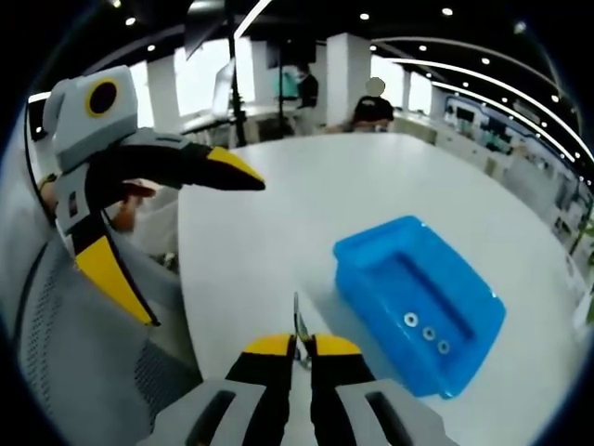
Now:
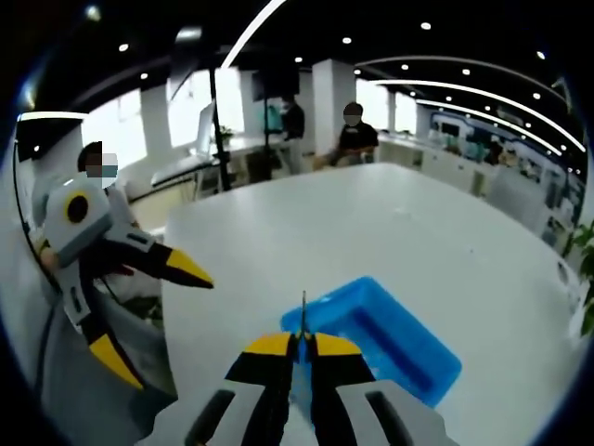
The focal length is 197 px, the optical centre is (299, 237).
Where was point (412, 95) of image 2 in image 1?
[428, 76]
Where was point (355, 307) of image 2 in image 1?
[394, 250]
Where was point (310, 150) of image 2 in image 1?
[322, 121]
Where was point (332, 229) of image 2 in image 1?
[360, 181]
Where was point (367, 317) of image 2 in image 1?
[408, 260]
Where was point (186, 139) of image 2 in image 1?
[193, 109]
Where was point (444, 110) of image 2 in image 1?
[459, 95]
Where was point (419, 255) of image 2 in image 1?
[446, 214]
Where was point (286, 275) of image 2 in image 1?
[318, 218]
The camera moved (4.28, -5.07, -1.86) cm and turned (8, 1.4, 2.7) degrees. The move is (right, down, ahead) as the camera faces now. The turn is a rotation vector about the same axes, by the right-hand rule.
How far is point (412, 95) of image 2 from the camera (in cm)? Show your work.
Same point in image 1: (428, 76)
Lens distortion: too large to triangulate
Estimated depth ≈ 395.5 cm
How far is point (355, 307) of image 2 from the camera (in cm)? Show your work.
Same point in image 1: (394, 250)
Lens distortion: too large to triangulate
Estimated depth ≈ 24.3 cm
